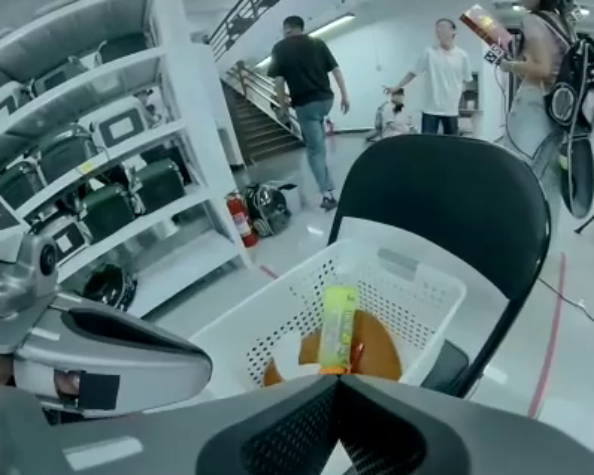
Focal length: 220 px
line length the spot at (x=406, y=332) to the spot at (x=370, y=117) (millimeters) = 4784
the spot at (x=370, y=117) depth from viewpoint (millimeters) = 4178
the spot at (x=406, y=332) camera range (millimeters) = 379
d(the spot at (x=364, y=223), the spot at (x=402, y=278)) (millimeters) = 180
the spot at (x=299, y=272) distance from lens (millimeters) = 395
